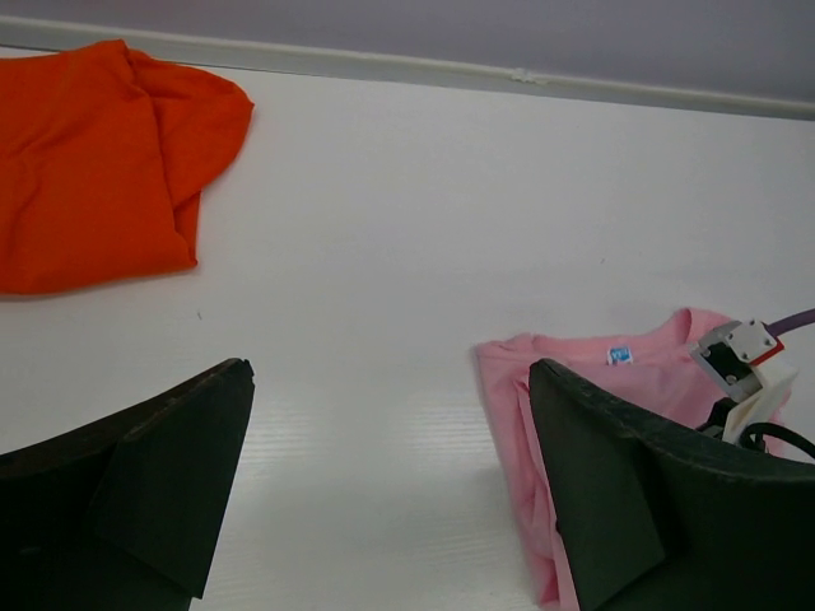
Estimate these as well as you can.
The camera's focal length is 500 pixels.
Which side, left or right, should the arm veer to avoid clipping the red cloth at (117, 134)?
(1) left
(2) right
(2) right
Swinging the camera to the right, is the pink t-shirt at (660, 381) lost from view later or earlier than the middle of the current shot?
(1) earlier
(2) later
(2) later
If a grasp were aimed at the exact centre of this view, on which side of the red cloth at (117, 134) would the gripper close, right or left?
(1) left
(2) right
(2) right
